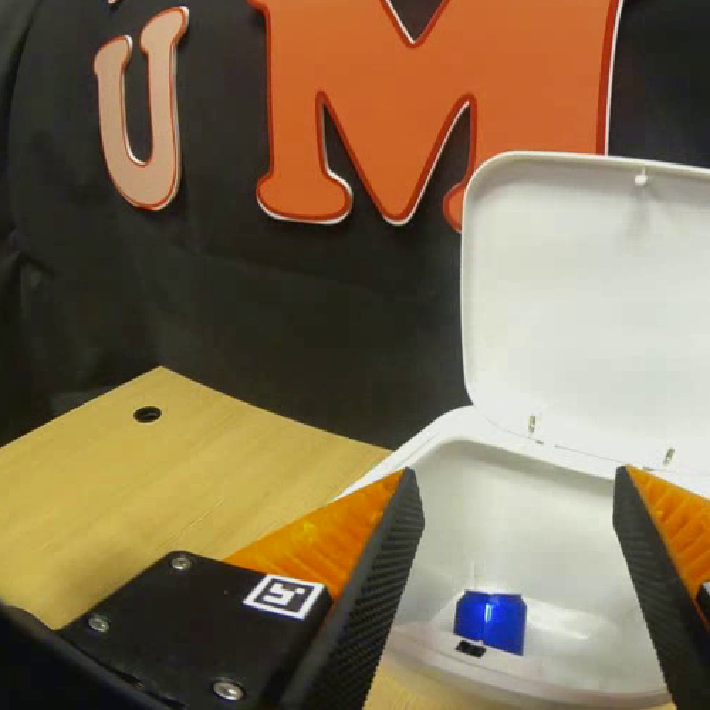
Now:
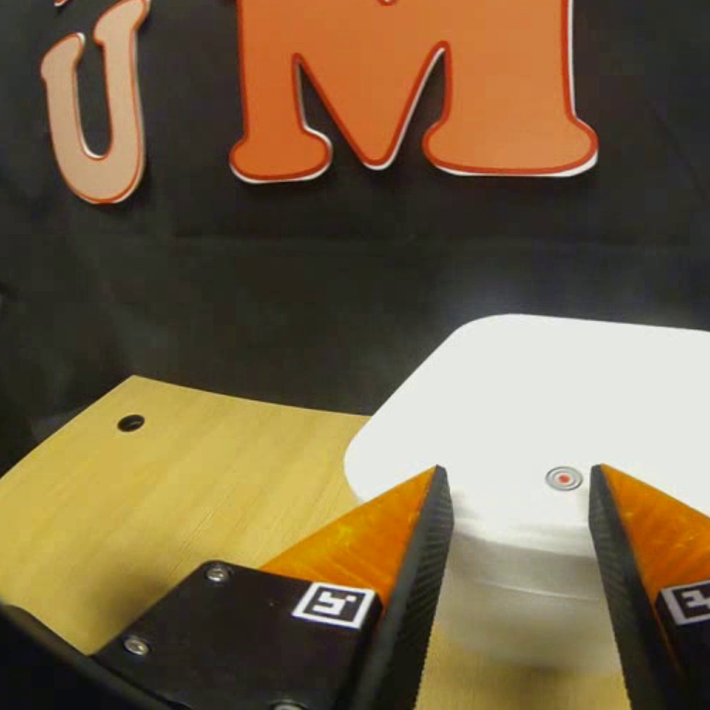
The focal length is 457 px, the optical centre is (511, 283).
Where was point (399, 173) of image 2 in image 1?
[420, 230]
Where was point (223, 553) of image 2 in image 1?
[198, 548]
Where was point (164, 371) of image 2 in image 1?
[189, 368]
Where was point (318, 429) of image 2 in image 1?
[328, 452]
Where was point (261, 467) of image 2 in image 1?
[263, 480]
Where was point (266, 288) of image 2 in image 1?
[288, 317]
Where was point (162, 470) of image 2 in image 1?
[168, 465]
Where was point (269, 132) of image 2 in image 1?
[292, 171]
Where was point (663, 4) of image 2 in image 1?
out of view
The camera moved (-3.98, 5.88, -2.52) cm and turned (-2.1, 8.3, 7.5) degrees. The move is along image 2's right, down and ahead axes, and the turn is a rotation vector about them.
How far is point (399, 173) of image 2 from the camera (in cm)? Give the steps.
In image 1: (420, 230)
Lens distortion: too large to triangulate
Depth ≈ 38.9 cm
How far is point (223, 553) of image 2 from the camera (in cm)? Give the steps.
In image 1: (198, 548)
Lens distortion: too large to triangulate
Depth ≈ 33.7 cm
